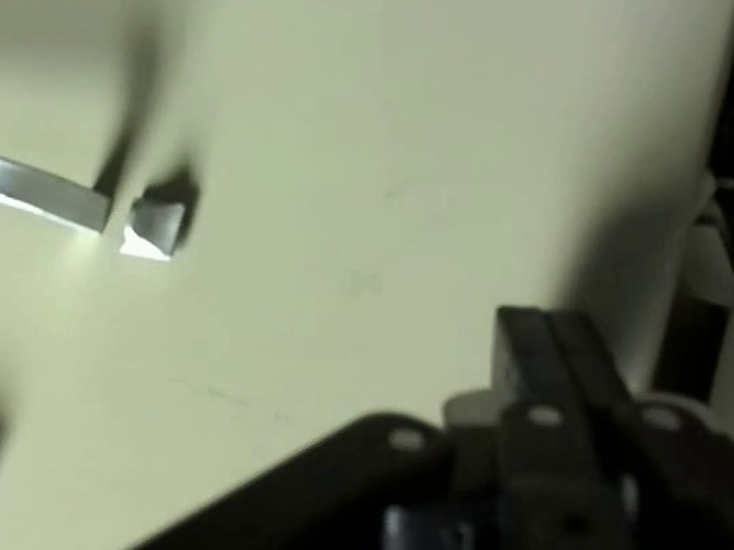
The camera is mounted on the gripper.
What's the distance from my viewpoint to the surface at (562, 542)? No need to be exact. approximately 9 centimetres
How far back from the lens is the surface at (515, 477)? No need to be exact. approximately 11 centimetres
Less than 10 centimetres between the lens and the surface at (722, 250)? no
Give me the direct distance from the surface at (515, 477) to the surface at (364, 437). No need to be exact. approximately 2 centimetres
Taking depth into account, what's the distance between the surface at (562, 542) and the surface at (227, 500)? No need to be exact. approximately 4 centimetres
